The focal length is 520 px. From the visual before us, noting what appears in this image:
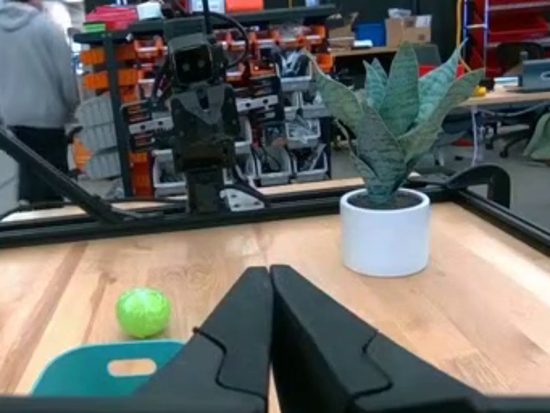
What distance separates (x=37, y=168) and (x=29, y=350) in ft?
1.112

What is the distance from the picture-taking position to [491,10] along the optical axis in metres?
3.894

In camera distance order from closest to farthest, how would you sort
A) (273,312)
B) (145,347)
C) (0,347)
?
(273,312) < (145,347) < (0,347)

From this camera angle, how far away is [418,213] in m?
0.580

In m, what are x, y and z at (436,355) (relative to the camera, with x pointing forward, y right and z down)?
(0.447, 0.130, 0.122)

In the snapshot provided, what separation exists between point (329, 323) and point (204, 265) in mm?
581

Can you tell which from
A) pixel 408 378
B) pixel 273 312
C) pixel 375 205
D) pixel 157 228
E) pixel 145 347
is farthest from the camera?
pixel 157 228

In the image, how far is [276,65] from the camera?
234.6 cm

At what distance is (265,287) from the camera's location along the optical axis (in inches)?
3.63

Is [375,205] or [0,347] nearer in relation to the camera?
[0,347]

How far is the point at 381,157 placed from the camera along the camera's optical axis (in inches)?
22.47

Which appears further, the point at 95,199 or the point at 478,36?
the point at 478,36

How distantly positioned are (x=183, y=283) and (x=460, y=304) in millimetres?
296

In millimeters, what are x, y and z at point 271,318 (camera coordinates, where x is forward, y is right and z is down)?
(81, -1, 17)

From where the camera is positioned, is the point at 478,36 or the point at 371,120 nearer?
the point at 371,120

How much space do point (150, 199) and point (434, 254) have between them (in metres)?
0.466

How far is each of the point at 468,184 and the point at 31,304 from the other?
63.9 centimetres

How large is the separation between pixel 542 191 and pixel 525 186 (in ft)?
0.468

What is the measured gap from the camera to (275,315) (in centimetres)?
8.4

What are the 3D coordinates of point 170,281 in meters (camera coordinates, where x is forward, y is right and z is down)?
(0.607, -0.125, 0.088)

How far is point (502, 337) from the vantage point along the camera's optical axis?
46.6 cm

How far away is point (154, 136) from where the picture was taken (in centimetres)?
61.6

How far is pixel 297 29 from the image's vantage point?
2355 millimetres
